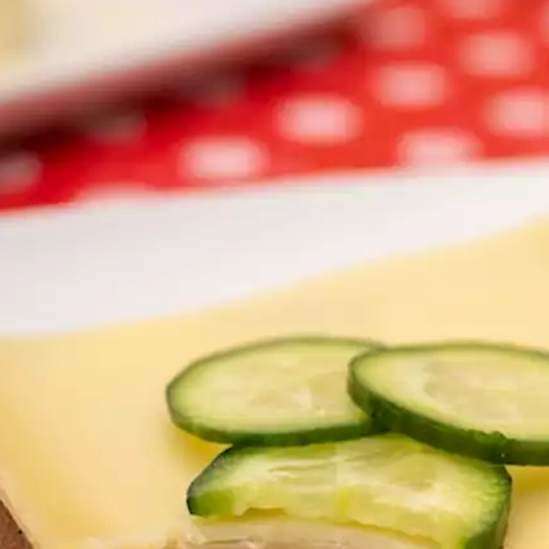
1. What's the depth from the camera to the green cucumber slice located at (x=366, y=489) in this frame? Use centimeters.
Depth: 33.1 cm.
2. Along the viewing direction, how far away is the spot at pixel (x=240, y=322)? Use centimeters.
Roughly 37.5 cm.
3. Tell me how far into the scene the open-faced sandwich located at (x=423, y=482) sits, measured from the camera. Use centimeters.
Its depth is about 33.1 cm.
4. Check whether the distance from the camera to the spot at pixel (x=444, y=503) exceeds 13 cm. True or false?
true
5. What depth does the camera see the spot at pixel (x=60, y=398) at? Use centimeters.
That's 35.3 cm.
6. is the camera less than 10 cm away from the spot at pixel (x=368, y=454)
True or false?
false
